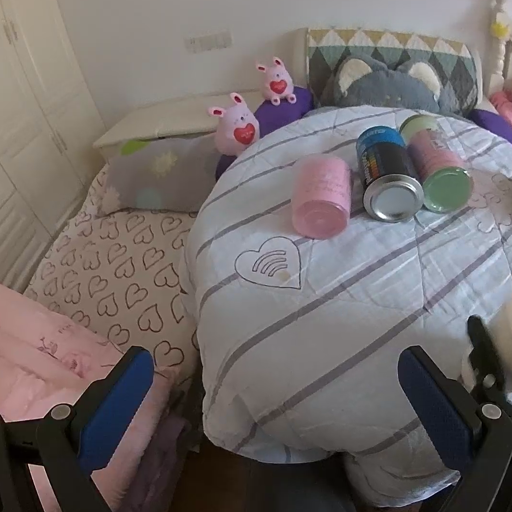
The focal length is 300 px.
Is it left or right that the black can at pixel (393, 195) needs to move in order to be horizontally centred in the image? Left
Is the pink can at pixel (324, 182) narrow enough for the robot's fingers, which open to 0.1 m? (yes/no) Yes
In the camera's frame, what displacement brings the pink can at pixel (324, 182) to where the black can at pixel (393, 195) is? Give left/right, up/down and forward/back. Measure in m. Right 0.070 m, down 0.010 m, back 0.002 m
